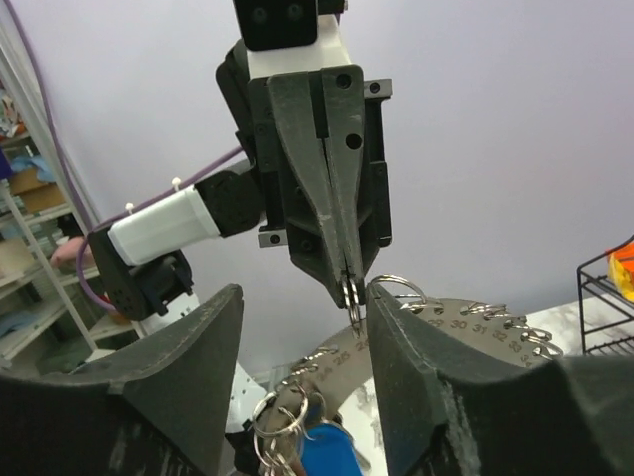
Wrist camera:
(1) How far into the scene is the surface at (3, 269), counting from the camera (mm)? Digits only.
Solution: 2186
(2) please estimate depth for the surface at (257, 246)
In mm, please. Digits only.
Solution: 786
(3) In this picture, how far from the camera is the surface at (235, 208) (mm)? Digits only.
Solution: 346
